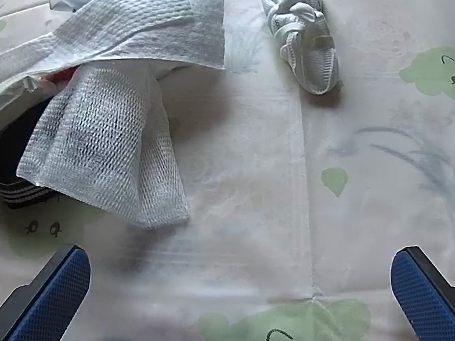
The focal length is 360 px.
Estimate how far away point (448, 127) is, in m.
0.154
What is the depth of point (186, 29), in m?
0.170
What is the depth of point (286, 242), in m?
0.133
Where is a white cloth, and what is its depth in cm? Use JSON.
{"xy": [291, 0], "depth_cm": 18.3}
